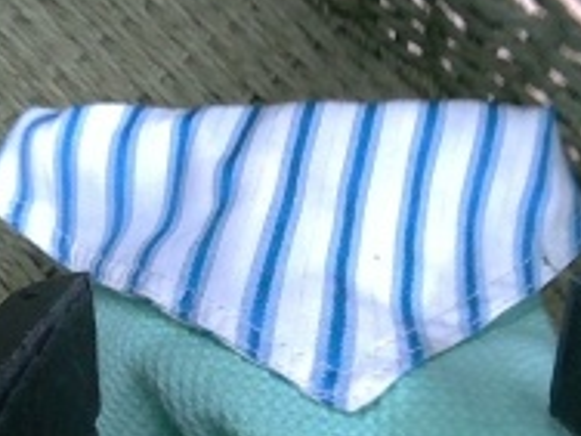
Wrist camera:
- lens-to-point at <245, 72> distance: 0.212 metres
- which nearer the point at <254, 354> vs the point at <118, 208>: the point at <254, 354>
- farthest of the point at <109, 171> and the point at <502, 409>: the point at <109, 171>
